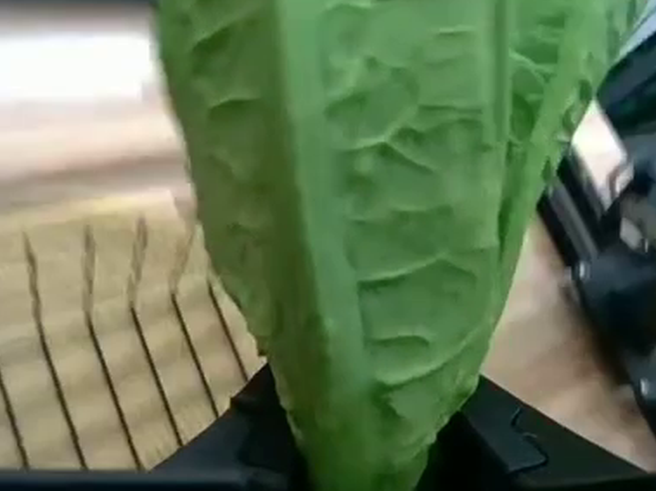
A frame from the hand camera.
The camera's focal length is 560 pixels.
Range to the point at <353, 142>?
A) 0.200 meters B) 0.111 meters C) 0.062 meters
C) 0.062 meters
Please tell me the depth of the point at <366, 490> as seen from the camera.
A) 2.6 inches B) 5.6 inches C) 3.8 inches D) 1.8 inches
A) 2.6 inches
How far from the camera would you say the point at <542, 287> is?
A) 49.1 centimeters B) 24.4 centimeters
A) 49.1 centimeters
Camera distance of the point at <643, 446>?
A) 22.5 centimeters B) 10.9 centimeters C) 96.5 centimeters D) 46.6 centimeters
D) 46.6 centimeters
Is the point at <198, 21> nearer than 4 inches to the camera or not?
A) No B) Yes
B) Yes
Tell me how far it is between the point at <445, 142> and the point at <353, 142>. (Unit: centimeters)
1.1 centimeters.
